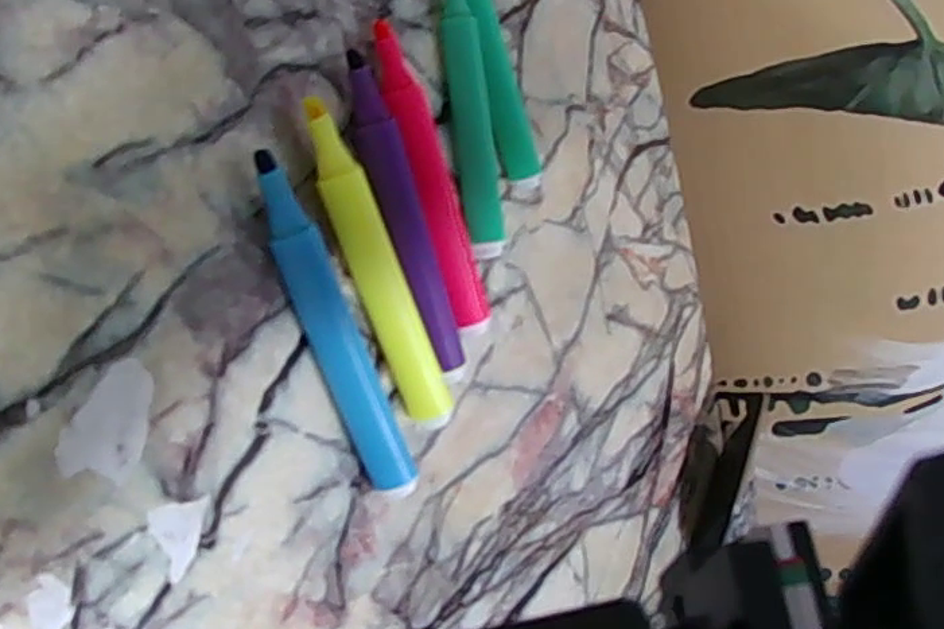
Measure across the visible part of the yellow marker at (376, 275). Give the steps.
Real size ≈ 11.8 cm
Endpoints: (308, 99), (435, 424)
Size in the image = √((435 - 308)² + (424 - 99)²) = 349 px
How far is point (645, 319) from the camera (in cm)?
55.6
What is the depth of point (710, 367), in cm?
69.0
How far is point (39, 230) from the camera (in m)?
0.191
